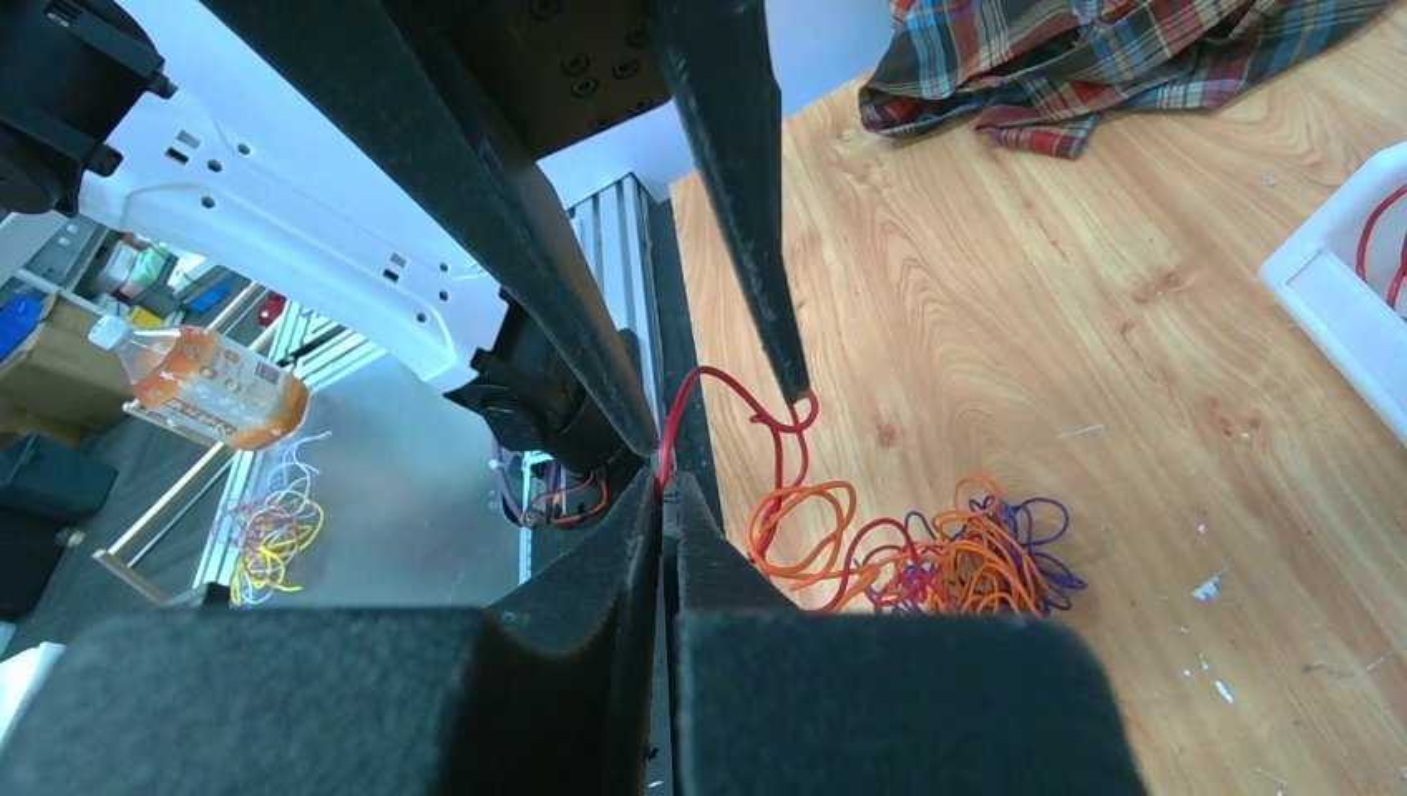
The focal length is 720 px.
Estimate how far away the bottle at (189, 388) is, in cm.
72.0
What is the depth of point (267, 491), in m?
0.779
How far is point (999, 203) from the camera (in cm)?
47.3
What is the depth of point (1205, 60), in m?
0.430
